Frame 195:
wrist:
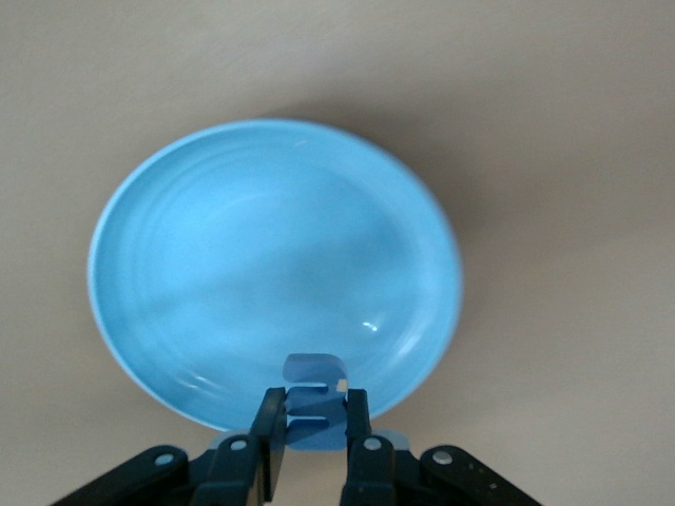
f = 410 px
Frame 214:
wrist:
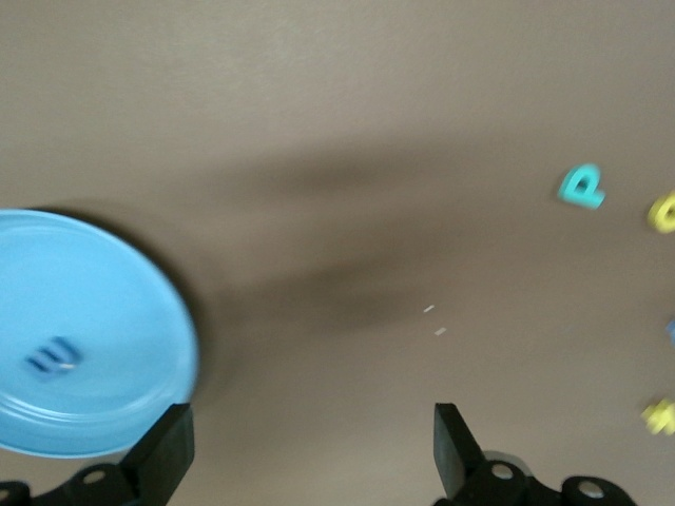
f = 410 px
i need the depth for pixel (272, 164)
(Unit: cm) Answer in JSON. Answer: {"answer_cm": 27.4}
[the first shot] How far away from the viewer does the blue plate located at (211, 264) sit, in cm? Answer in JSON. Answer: {"answer_cm": 23.1}
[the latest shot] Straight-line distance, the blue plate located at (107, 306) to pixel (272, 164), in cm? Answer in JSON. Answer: {"answer_cm": 15.8}
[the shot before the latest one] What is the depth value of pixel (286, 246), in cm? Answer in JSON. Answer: {"answer_cm": 22.9}
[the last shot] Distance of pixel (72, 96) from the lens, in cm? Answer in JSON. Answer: {"answer_cm": 25.0}
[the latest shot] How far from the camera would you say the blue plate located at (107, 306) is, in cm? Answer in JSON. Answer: {"answer_cm": 29.3}
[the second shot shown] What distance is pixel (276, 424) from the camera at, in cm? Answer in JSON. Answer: {"answer_cm": 34.9}
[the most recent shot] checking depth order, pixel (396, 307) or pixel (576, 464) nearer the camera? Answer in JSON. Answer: {"answer": "pixel (396, 307)"}
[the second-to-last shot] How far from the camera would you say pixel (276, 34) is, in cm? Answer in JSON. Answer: {"answer_cm": 18.9}
